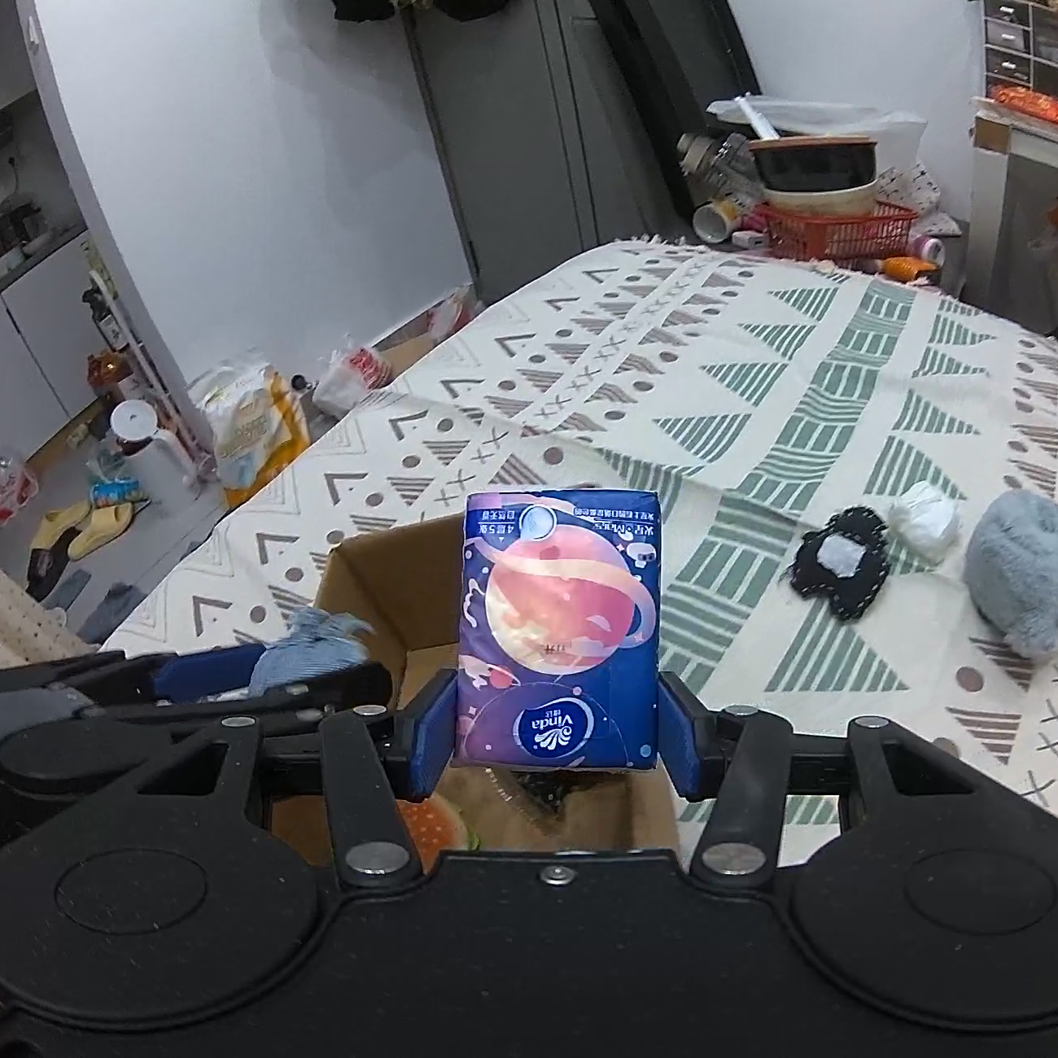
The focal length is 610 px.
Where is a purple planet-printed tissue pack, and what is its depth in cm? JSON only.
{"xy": [560, 570], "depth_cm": 13.6}
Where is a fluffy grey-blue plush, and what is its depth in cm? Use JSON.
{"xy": [1029, 560], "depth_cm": 23.7}
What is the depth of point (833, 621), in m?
0.316
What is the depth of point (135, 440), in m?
1.171
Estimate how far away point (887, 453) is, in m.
0.386
